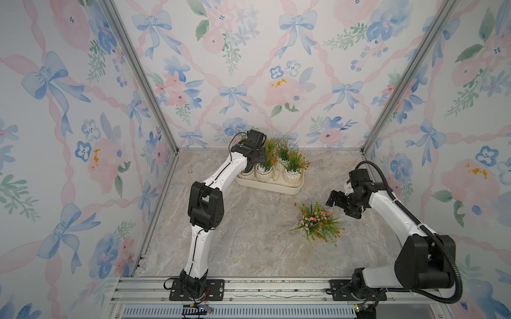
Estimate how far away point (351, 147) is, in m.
1.278
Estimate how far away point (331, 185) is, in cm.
107.0
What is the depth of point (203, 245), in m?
0.610
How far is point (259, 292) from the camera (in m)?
0.757
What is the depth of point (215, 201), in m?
0.548
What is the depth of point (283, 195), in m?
1.028
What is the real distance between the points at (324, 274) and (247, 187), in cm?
52.7
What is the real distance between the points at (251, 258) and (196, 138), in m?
0.765
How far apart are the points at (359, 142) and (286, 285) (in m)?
0.942
